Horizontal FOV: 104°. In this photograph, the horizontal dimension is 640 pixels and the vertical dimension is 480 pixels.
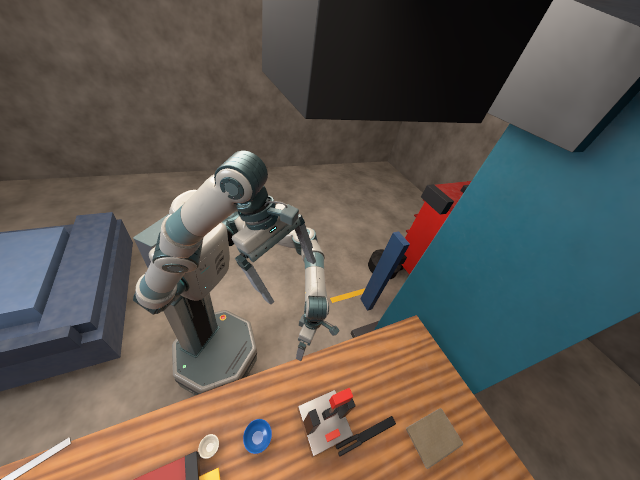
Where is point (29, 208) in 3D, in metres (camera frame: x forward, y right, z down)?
(2.767, -3.198, -0.347)

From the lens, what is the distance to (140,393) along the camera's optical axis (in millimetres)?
1757

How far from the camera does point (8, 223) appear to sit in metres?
2.582

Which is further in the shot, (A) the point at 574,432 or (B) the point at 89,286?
(A) the point at 574,432

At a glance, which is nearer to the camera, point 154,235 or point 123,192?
point 154,235

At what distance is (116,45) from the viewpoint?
8.534 feet

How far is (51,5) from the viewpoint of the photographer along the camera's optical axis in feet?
7.468

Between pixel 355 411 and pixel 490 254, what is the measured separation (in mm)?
955

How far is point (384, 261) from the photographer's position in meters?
2.145

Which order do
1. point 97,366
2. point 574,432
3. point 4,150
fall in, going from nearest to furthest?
point 97,366, point 574,432, point 4,150

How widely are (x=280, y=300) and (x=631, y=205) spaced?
2.270m

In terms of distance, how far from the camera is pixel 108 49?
259.9 centimetres

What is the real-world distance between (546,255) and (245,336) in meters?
1.838

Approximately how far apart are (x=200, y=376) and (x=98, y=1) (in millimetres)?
3471

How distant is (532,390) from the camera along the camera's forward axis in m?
2.235

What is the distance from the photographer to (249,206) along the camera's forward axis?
42.5 centimetres

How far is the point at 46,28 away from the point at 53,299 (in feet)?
8.678

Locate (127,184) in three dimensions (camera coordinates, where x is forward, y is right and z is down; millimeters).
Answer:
(3327, -2547, -734)

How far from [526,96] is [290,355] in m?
2.148

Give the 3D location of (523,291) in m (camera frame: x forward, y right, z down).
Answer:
(1.065, 0.862, 0.218)

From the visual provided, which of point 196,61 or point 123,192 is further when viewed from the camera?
point 123,192

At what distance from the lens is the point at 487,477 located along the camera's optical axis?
1.059m

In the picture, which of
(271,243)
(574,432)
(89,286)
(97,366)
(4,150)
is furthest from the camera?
(4,150)
